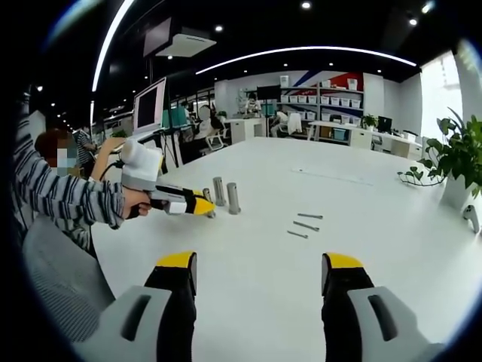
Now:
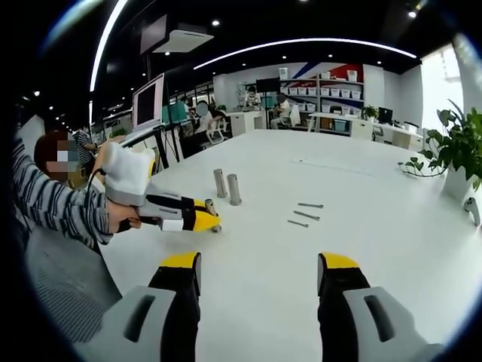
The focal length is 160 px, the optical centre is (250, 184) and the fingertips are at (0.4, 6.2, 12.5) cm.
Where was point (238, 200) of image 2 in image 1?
[237, 209]
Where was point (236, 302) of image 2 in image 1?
[232, 307]
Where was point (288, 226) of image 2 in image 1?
[288, 236]
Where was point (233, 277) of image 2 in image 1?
[230, 284]
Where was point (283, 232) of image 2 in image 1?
[282, 242]
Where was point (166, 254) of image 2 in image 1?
[161, 253]
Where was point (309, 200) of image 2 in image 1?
[309, 211]
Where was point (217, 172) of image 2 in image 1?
[216, 180]
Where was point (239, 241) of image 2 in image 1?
[237, 249]
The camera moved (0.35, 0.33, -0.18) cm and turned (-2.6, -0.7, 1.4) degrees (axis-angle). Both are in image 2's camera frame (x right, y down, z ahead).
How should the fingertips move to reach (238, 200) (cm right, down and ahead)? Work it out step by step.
Match in image 1: (237, 209)
Lens distortion: small
Without the rotation = (237, 209) rotated by (2.6, 0.7, -1.4) degrees = (240, 202)
Disparity in x = 240 − 238 = 2 px, too small to triangulate
Estimated depth ≈ 33.1 cm
Right of the camera = (x − centre x) × depth ÷ focal length = (238 − 250) × 33.1 ÷ 160 = -2.5 cm
Down from the camera = (y − centre y) × depth ÷ focal length = (200 − 184) × 33.1 ÷ 160 = 3.3 cm
From the fingertips = (right, down, depth) − fingertips = (-2.5, 3.3, 33.1) − (0.4, 6.2, 12.5) = (-2.9, -2.9, 20.6) cm
Between the fingers? no
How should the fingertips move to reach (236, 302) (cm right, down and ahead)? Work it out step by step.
Match in image 1: (232, 307)
Lens distortion: too large to triangulate
Estimated depth ≈ 15.2 cm
Right of the camera ≈ -1.8 cm
Down from the camera ≈ 14.0 cm
From the fingertips = (right, down, depth) − fingertips = (-1.8, 14.0, 15.2) − (0.4, 6.2, 12.5) = (-2.2, 7.8, 2.7) cm
Between the fingers? no
